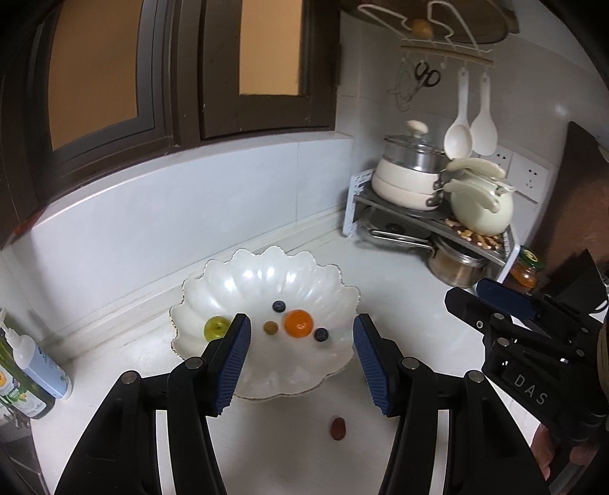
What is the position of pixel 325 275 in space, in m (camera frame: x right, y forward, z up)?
(0.041, 0.399, -0.028)

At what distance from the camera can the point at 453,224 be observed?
42.1cm

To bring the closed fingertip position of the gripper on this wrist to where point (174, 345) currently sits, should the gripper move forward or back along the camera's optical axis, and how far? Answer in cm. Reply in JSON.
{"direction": "forward", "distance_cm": 12.2}

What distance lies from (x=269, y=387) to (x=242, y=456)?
4.09 inches

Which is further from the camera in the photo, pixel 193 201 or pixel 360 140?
pixel 360 140

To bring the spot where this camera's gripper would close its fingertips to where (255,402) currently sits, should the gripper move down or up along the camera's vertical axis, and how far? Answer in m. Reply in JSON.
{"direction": "down", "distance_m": 0.158}

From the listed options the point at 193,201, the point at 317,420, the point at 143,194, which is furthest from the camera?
the point at 193,201

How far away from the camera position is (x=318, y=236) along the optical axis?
595mm

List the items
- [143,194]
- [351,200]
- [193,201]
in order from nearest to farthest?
[143,194]
[193,201]
[351,200]

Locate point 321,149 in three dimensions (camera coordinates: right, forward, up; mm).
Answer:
(43, 473, 239)

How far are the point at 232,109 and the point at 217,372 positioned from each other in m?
0.441

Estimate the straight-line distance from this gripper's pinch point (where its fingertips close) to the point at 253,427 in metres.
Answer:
0.219

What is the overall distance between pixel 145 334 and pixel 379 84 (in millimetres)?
771

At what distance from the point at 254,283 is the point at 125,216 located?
0.836 ft

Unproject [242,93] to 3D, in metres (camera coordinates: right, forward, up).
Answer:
(-0.113, 0.359, 0.318)

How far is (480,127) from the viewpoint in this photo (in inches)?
12.76

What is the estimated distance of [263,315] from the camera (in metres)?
0.383

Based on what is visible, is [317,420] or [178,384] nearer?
[178,384]

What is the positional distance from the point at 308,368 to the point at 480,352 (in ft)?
1.063

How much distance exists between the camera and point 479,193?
1.027ft

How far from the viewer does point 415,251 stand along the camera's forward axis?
570 millimetres

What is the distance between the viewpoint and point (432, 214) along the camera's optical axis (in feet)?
1.454

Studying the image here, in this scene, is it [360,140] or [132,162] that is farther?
[360,140]

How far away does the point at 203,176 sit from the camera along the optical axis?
0.334 meters

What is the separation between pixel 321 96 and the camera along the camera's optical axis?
18.52 inches

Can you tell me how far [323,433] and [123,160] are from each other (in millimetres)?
524

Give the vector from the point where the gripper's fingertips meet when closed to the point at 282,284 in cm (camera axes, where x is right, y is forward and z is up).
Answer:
(-3.5, 29.4, -1.2)
